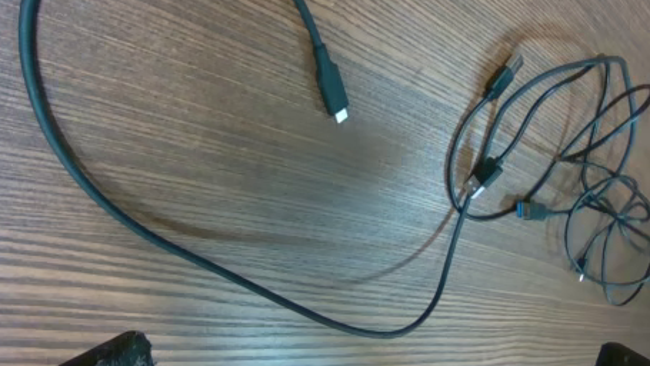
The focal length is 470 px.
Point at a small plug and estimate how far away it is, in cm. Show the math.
Position in the image: (497, 83)
Opposite edges: (486, 97), (521, 56)
Size in pixels = sqrt((521 - 486)**2 + (97 - 56)**2) = 54 px
Real size ~ 3.4 cm
Depth = focal length * real size / size in pixels = 470 * 3.4 / 54 = 29.6 cm
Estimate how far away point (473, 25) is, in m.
0.270
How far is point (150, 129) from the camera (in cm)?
19.4
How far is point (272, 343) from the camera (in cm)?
28.1
